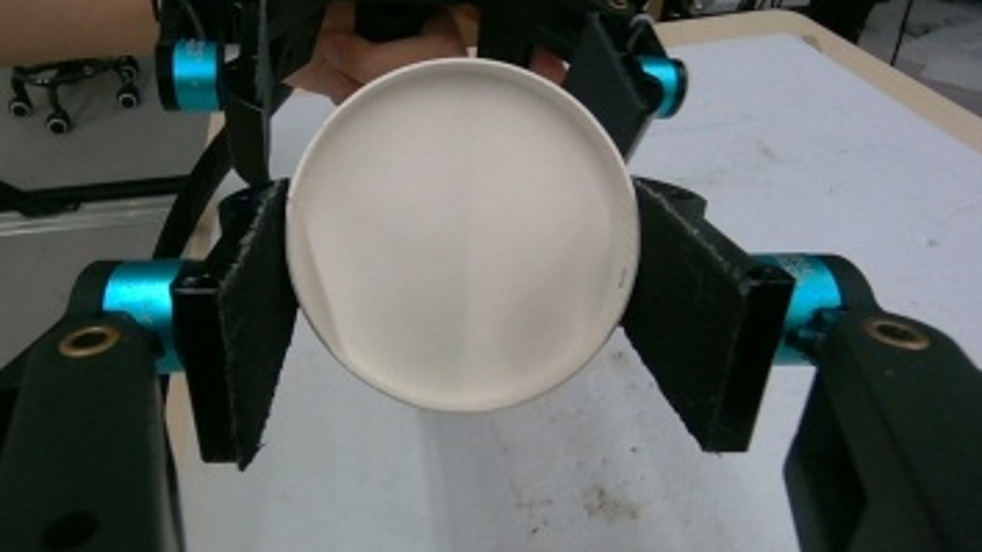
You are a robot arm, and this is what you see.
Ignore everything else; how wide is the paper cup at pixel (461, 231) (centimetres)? 5.5 cm
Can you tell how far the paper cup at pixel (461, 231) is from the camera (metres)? 0.099 m
